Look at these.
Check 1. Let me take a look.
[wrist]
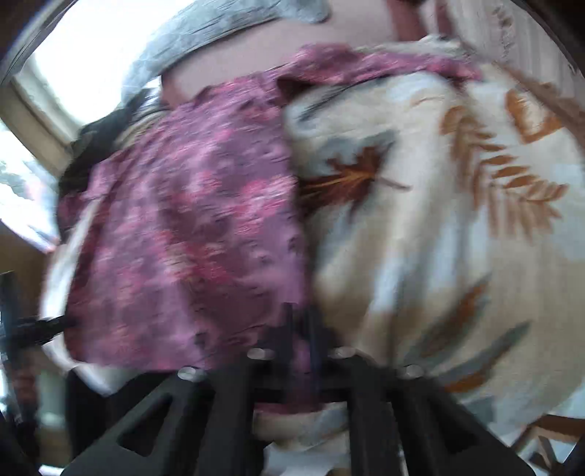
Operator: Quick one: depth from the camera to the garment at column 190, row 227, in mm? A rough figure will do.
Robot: about 187 millimeters
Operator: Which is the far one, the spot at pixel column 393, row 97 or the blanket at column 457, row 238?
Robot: the spot at pixel column 393, row 97
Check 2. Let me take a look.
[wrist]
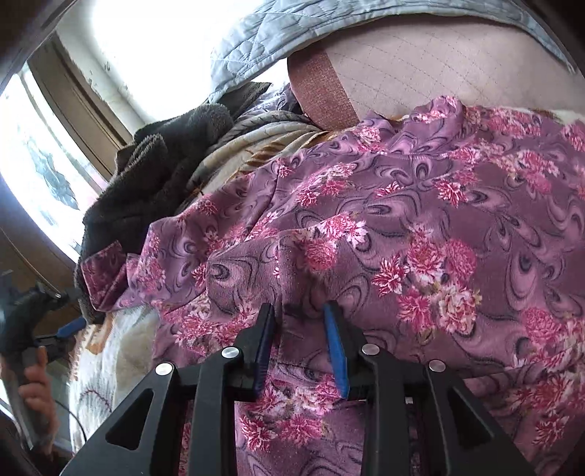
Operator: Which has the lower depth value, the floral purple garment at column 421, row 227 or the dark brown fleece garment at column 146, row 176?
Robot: the floral purple garment
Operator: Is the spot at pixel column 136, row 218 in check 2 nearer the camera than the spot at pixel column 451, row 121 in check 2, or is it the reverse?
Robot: the spot at pixel column 451, row 121 in check 2
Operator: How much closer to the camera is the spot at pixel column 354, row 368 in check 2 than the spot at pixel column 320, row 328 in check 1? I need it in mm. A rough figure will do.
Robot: 26 millimeters
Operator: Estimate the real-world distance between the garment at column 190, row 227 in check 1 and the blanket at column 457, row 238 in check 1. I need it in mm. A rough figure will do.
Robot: about 214 millimeters
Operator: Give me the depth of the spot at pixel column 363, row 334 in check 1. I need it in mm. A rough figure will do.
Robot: about 129 millimeters
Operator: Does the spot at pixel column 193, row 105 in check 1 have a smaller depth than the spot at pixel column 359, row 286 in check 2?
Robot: no
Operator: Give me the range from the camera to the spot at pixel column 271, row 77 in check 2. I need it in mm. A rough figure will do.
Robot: about 408 millimeters
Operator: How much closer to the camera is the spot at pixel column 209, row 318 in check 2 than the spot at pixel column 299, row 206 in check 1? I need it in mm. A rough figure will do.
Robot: 43 millimeters
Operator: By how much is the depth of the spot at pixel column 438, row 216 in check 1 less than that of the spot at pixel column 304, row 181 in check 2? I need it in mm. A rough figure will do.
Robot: 81 millimeters
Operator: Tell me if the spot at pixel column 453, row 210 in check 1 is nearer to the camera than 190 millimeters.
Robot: yes
